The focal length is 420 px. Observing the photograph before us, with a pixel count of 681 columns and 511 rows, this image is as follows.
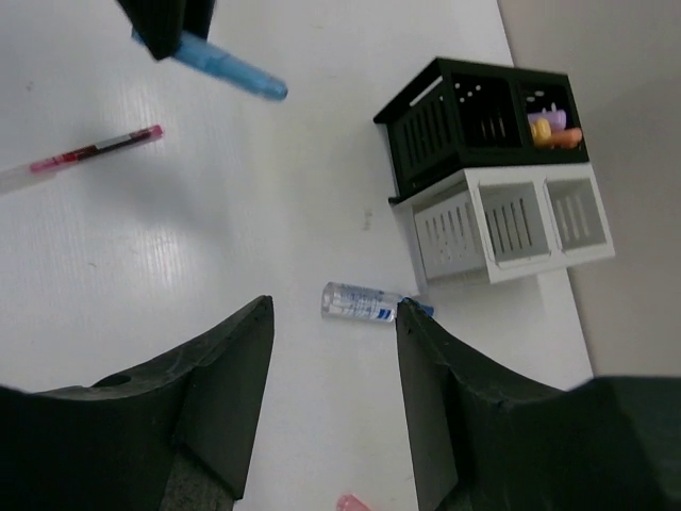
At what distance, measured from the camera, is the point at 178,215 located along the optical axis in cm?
39.2

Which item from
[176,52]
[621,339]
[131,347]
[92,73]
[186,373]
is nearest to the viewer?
[186,373]

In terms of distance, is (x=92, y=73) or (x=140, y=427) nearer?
(x=140, y=427)

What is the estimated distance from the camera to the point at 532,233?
42.4cm

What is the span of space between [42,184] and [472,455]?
0.413m

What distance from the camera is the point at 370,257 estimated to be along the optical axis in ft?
1.550

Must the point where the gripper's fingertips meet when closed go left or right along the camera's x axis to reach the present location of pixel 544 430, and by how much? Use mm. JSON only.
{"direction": "right", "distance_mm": 26}

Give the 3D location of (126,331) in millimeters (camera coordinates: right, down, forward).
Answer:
(-193, 68, 358)

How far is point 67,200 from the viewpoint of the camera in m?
0.356

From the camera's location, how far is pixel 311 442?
0.408m

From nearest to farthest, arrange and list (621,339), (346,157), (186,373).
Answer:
(186,373), (346,157), (621,339)

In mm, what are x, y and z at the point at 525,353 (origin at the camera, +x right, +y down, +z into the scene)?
(230, 133, 545)

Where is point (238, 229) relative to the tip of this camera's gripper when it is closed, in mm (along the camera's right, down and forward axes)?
(-104, -42, 266)

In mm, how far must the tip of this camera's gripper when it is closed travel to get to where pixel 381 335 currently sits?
323

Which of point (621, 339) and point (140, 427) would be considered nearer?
point (140, 427)

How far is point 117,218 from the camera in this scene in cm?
37.0

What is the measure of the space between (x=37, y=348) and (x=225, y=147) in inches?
9.42

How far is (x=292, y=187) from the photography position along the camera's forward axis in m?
0.447

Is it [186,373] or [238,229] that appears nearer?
[186,373]

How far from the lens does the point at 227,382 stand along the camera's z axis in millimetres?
95

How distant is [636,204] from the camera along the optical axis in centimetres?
51.2

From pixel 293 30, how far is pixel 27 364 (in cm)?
42.4

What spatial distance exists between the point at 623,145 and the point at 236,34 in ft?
1.573

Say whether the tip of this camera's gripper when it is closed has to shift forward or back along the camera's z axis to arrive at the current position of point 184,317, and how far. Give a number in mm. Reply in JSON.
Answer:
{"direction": "forward", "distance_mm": 230}

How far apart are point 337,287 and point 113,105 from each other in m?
0.274

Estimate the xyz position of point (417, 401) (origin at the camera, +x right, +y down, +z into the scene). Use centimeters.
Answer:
(1.7, 3.7, 10.2)

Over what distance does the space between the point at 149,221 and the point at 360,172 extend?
0.231m
